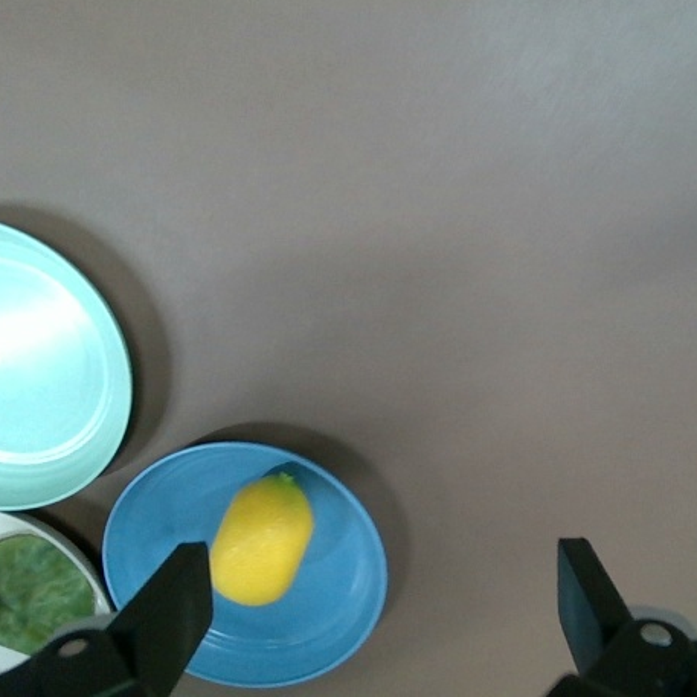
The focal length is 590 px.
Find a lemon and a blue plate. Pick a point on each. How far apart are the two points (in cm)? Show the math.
Lemon: pixel (263, 537), depth ≈ 36.9 cm
Blue plate: pixel (32, 377), depth ≈ 39.3 cm
Difference in the image plane ≈ 19.0 cm
Depth difference = 39.3 − 36.9 = 2.4 cm
Distance = √(difference in the image plane² + depth difference²) = √(19.0² + 2.4²) = 19.2 cm
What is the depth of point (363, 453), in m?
0.41
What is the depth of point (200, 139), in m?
0.36
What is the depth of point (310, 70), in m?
0.35
